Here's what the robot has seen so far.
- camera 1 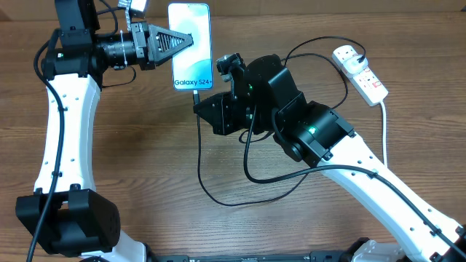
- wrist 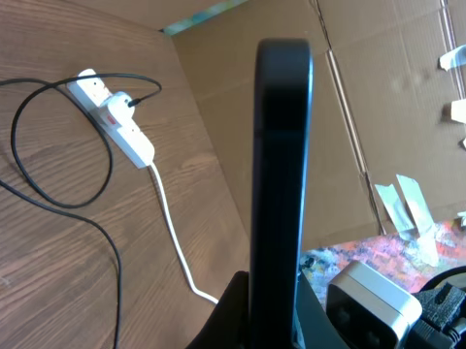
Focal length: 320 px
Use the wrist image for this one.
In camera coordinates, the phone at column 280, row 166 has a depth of 0.058 meters.
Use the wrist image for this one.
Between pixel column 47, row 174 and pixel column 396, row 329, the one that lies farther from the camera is pixel column 47, row 174.
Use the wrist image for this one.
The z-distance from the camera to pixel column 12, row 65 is 0.466 meters.
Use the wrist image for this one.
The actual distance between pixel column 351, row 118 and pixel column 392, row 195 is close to 0.276 meters.
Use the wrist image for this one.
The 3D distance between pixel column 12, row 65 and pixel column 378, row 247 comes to 1.035 meters.
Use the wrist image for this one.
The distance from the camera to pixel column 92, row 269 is 0.488 meters.
